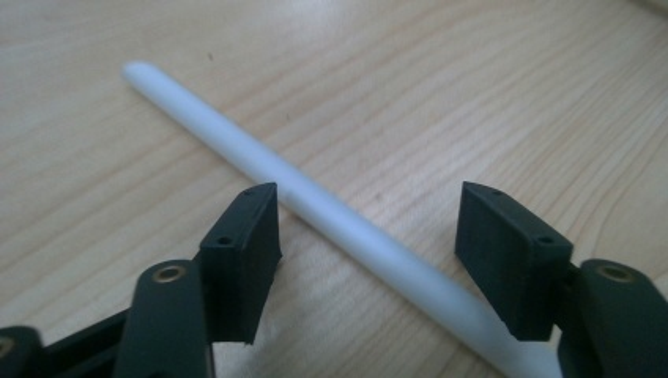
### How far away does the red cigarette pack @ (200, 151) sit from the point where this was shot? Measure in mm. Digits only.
not in this picture

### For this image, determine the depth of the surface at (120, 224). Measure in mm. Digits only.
118

